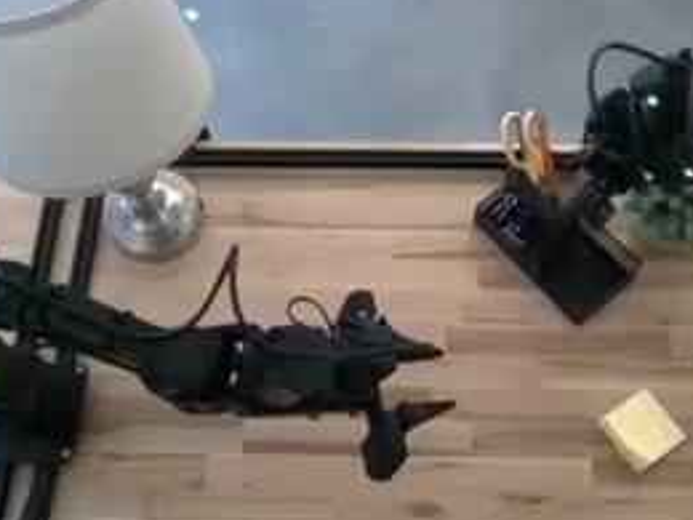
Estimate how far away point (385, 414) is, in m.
0.810
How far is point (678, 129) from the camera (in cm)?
83.3
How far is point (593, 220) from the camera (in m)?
0.926
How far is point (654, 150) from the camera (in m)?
0.886
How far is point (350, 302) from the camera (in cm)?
86.9
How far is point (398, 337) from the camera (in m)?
0.874
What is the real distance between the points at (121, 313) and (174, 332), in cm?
5.2
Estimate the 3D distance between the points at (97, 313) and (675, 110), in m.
0.569
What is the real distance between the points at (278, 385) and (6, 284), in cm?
23.3
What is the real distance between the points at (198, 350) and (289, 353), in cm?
10.1
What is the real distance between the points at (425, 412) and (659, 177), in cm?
34.8
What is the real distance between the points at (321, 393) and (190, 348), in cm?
12.9
